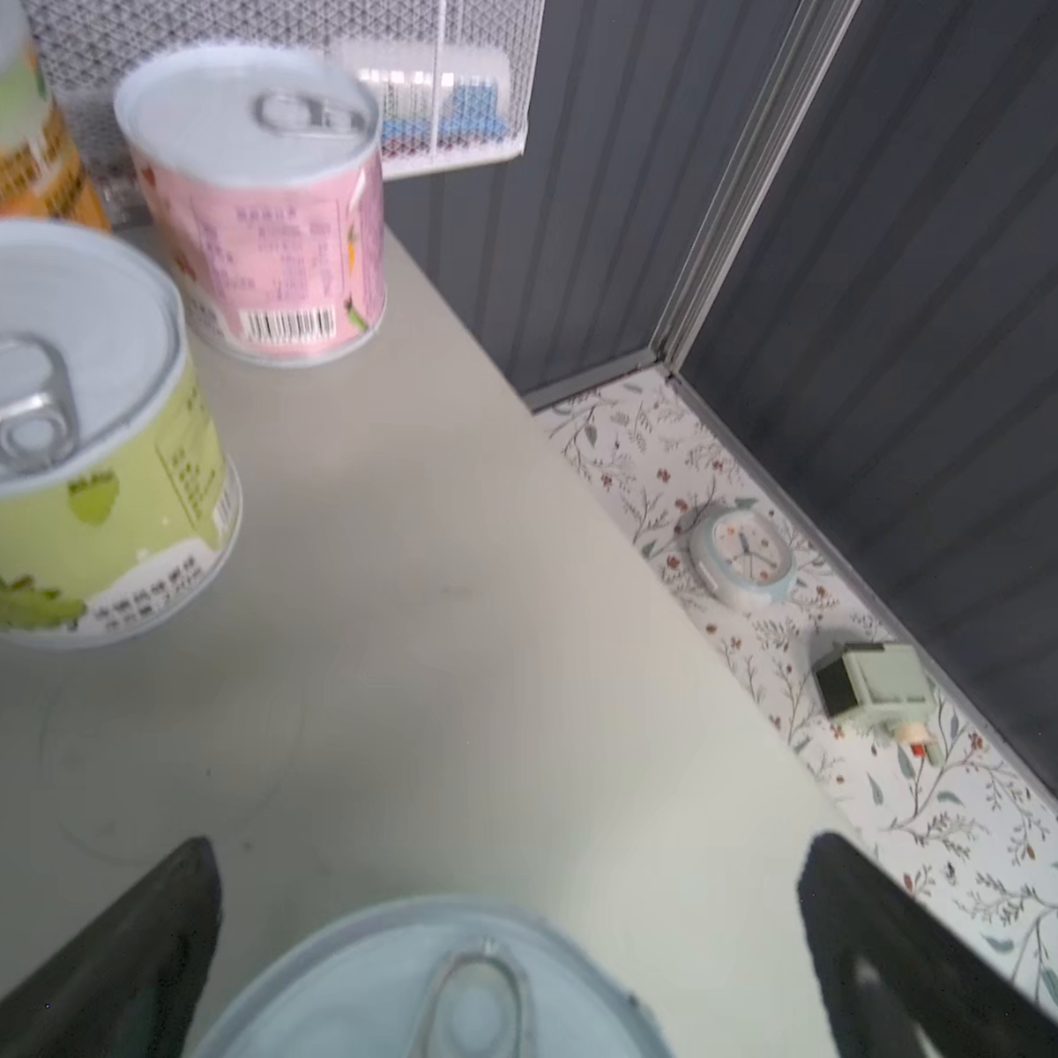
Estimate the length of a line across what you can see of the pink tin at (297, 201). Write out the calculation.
Actual size ≈ 6.8 cm
Opposite edges: (150, 210), (383, 197)
Size in the image = sqrt((383 - 150)^2 + (210 - 197)^2) = 233 px
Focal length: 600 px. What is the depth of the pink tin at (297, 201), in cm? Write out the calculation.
Distance from the camera = focal length * actual size / size in the image = 600 * 6.8 / 233 = 17.5 cm
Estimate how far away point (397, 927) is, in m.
0.085
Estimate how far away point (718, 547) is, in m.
0.612
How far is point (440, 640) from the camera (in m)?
0.171
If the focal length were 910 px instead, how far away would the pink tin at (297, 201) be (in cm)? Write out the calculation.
Distance from the camera = focal length * actual size / size in the image = 910 * 6.8 / 233 = 26.6 cm
